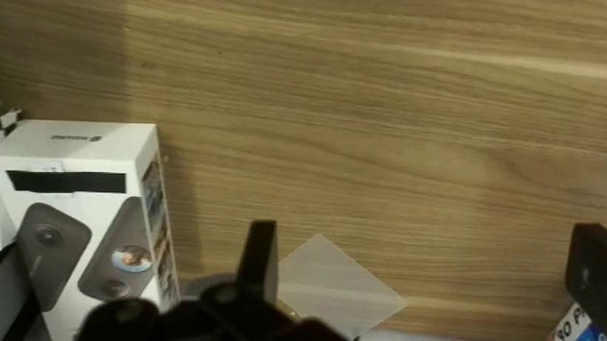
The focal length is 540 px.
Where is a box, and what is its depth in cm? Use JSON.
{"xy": [73, 169], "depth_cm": 41.8}
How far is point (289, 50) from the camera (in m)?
0.42
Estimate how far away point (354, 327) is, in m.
0.59
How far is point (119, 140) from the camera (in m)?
0.44
